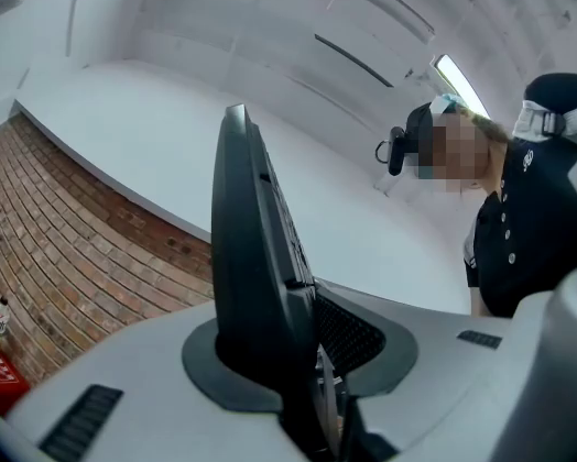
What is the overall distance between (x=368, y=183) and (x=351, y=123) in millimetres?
718

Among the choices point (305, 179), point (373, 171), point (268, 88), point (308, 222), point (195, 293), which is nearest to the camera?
point (195, 293)

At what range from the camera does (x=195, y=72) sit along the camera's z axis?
52.40 inches

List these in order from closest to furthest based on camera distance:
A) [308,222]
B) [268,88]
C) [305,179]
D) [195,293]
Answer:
1. [195,293]
2. [308,222]
3. [305,179]
4. [268,88]

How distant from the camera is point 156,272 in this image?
1.896 ft

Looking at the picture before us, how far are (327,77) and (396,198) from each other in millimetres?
1692

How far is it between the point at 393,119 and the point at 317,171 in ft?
3.898

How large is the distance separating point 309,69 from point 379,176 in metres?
1.550

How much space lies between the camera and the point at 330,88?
4.359 feet

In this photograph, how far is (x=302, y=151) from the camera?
141.1 centimetres

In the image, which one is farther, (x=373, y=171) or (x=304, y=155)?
(x=373, y=171)

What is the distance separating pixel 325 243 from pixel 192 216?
26.19 inches

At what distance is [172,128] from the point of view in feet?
2.732

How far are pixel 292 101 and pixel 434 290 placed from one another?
237.8 cm

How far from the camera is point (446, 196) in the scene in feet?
5.813

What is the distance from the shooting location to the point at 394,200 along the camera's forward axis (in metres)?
1.790

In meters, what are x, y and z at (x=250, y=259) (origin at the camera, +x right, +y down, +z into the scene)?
(-0.015, 0.011, 0.065)

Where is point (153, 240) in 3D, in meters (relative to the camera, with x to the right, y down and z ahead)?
(-0.596, 0.058, 0.629)

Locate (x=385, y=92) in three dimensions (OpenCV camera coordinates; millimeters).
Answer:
(1034, -1438, 1214)

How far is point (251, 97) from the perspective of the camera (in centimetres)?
151.9

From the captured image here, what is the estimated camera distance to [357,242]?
1.025 meters

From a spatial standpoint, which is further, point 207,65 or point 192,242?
point 207,65

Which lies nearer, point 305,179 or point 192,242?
point 192,242
